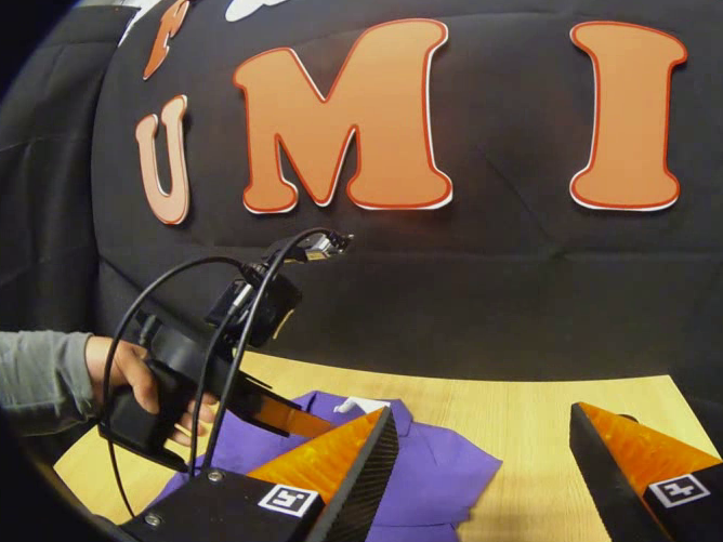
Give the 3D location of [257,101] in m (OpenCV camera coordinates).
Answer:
(-0.193, -0.299, 0.486)

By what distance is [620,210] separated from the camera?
0.364 meters

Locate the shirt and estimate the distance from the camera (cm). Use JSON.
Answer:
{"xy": [426, 483], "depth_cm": 37.4}

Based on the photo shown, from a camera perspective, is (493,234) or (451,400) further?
(451,400)

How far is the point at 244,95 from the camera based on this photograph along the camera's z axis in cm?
49.4

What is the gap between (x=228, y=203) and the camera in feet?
2.002

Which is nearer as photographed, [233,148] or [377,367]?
[233,148]

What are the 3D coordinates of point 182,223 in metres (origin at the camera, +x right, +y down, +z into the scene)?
(-0.411, -0.111, 0.694)

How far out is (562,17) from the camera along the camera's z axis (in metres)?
0.268

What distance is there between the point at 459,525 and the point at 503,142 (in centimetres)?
54.8

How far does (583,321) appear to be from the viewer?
0.472 m

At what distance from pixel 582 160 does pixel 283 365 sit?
0.747 m

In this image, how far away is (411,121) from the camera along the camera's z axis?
412 millimetres

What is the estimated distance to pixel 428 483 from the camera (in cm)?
37.3

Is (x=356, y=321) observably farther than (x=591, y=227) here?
Yes

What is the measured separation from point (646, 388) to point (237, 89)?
954 mm

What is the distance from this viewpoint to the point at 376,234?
0.524 metres

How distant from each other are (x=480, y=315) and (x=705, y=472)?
1.654 feet
